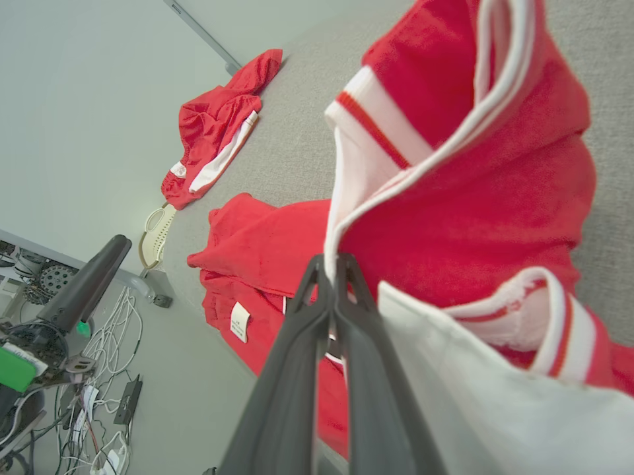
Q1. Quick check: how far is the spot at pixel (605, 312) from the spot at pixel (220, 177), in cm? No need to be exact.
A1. I get 42 cm.

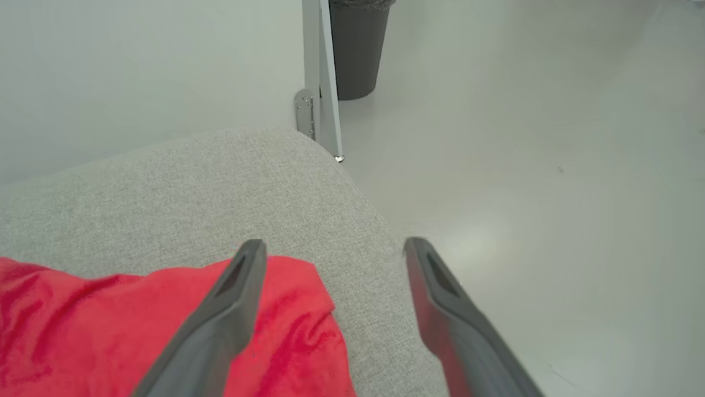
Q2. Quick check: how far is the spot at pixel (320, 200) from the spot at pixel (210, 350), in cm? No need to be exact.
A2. I get 20 cm.

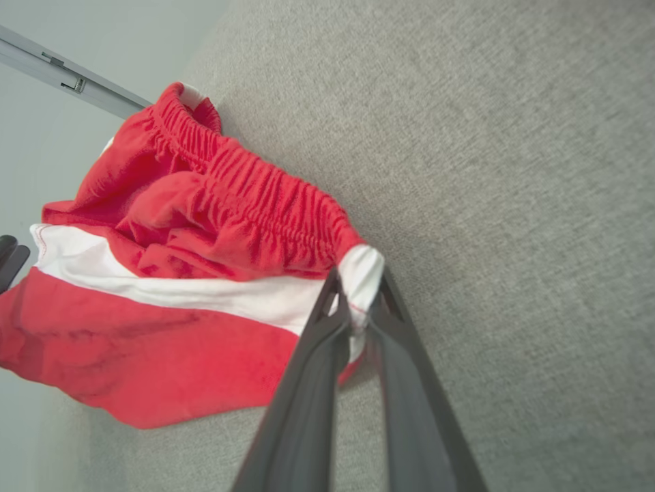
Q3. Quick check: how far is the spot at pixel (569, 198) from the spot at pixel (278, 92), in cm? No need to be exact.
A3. I get 14 cm.

